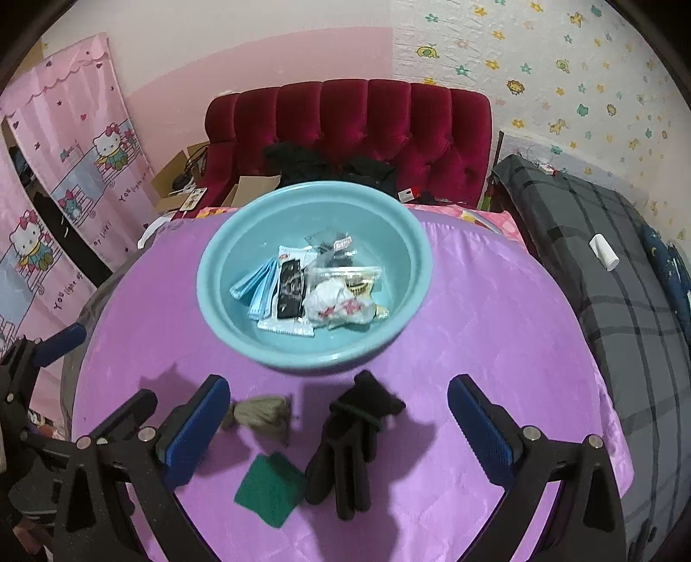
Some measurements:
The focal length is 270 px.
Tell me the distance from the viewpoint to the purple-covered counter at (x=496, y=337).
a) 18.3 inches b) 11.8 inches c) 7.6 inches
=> b)
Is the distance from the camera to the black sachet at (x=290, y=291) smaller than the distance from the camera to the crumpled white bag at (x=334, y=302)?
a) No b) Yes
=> a)
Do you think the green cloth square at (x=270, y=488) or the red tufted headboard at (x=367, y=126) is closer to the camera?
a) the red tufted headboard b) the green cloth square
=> b)
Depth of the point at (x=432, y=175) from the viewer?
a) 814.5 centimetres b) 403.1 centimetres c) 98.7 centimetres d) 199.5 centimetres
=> c)
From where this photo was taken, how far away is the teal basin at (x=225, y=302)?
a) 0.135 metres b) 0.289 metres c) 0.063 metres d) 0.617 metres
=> b)
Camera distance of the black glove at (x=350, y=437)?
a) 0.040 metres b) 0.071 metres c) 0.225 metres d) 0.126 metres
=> c)
